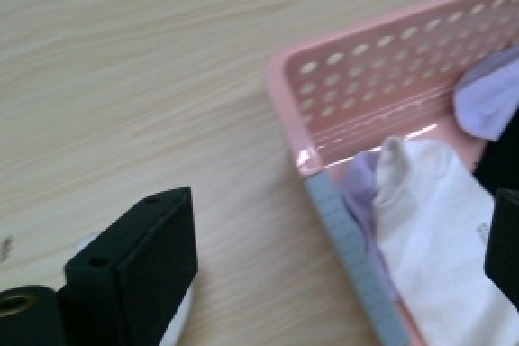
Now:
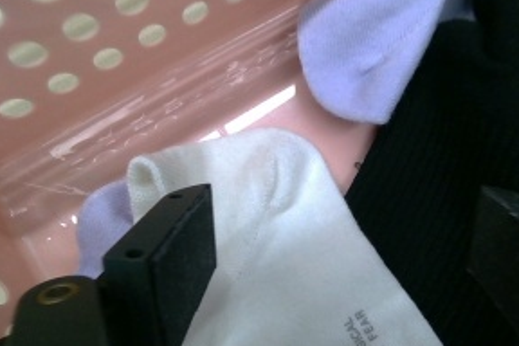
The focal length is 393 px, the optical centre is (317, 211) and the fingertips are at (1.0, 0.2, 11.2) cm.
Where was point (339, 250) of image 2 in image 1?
[470, 197]
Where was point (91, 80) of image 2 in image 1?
[358, 104]
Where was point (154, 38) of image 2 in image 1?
[388, 90]
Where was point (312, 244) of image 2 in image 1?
[456, 193]
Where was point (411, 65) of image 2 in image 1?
[510, 115]
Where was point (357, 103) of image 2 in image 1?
[482, 130]
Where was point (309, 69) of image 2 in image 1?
[458, 112]
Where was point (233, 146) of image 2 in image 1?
[415, 144]
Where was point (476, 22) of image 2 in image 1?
out of view
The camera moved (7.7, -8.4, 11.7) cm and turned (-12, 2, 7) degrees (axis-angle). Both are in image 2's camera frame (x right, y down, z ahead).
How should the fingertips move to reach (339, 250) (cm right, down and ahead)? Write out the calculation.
In image 1: (470, 197)
Lens distortion: small
Without the rotation = (470, 197) rotated by (12, -2, -7) degrees = (451, 95)
Disparity in y = 95 − 250 = -155 px
Pixels from centre = 95 − 211 = -116 px
Depth = (focal length × move down − pixels from centre × move ahead) / disparity = (393 × (-8.4) − (-116) × 11.7) / (-155) = (-3301.2 − (-1357.2)) / (-155) = -1944 / (-155) = 12.5 cm
Right of the camera = (x − centre x) × depth / focal length = (339 − 317) × 12.5 / 393 = 0.7 cm
Down from the camera = (y − centre y) × depth / focal length = (250 − 211) × 12.5 / 393 = 1.2 cm
Offset = (right, down, depth) − fingertips = (0.7, 1.2, 12.5) − (1.0, 0.2, 11.2) = (-0.3, 1.0, 1.3) cm
Between the fingers? maybe
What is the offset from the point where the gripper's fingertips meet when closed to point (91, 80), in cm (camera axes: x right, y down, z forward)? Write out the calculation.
In image 1: (358, 104)
Lens distortion: small
Without the rotation = (358, 104) rotated by (12, -2, -7) degrees = (327, 6)
Disparity in x = 327 − 91 = 236 px
Pixels from centre = 327 − 317 = 10 px
Depth = (focal length × move right − pixels from centre × move ahead) / disparity = (393 × 7.7 − 10 × 11.7) / 236 = (3026.1 − 117) / 236 = 2909.1 / 236 = 12.3 cm
Right of the camera ≈ -7.2 cm
Down from the camera ≈ -4.2 cm
Offset = (right, down, depth) − fingertips = (-7.2, -4.2, 12.3) − (1.0, 0.2, 11.2) = (-8.2, -4.4, 1.1) cm
Between the fingers? no
